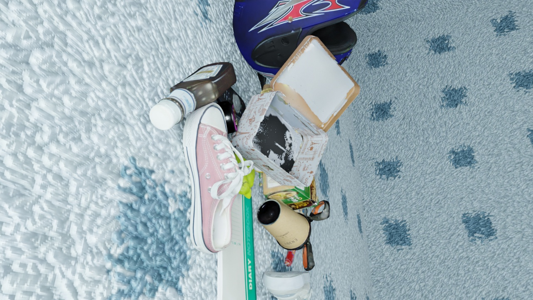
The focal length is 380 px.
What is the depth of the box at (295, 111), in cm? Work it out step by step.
Edge pixels: (326, 48), (261, 171)
Physical size parallel to the image plane ~ 28.1 cm
Size in the image = sqrt((326 - 261)**2 + (171 - 48)**2) = 139 px
Distance = focal length * physical size / size in the image = 380 * 28.1 / 139 = 76.8 cm
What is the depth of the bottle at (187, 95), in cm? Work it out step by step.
Edge pixels: (151, 122), (233, 67)
Physical size parallel to the image plane ~ 14.9 cm
Size in the image = sqrt((233 - 151)**2 + (122 - 67)**2) = 99 px
Distance = focal length * physical size / size in the image = 380 * 14.9 / 99 = 57.2 cm
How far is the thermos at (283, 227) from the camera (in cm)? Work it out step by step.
Edge pixels: (260, 206), (306, 242)
Physical size parallel to the image plane ~ 13.3 cm
Size in the image = sqrt((306 - 260)**2 + (242 - 206)**2) = 58 px
Distance = focal length * physical size / size in the image = 380 * 13.3 / 58 = 87.1 cm
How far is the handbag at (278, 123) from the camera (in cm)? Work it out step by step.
Edge pixels: (279, 91), (279, 166)
Physical size parallel to the image plane ~ 18.2 cm
Size in the image = 166 - 91 = 75 px
Distance = focal length * physical size / size in the image = 380 * 18.2 / 75 = 92.2 cm
